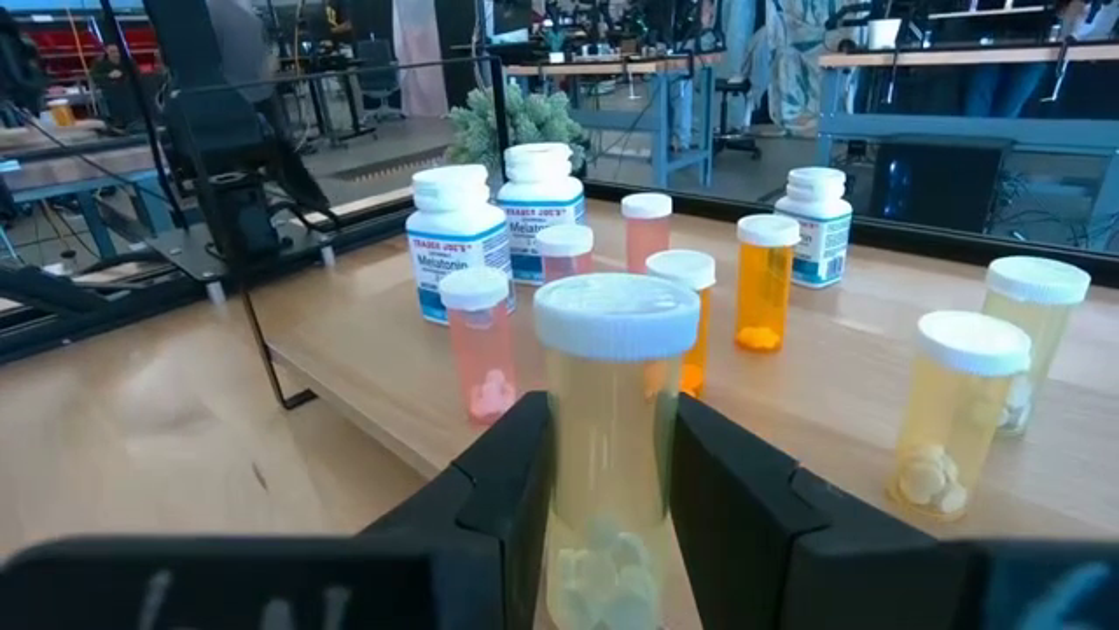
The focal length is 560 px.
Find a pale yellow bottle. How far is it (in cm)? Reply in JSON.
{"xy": [973, 347], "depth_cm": 15.1}
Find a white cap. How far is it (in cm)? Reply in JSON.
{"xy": [612, 315], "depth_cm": 7.9}
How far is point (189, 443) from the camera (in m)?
0.318
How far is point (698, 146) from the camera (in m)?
4.852
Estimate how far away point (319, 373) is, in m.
0.287
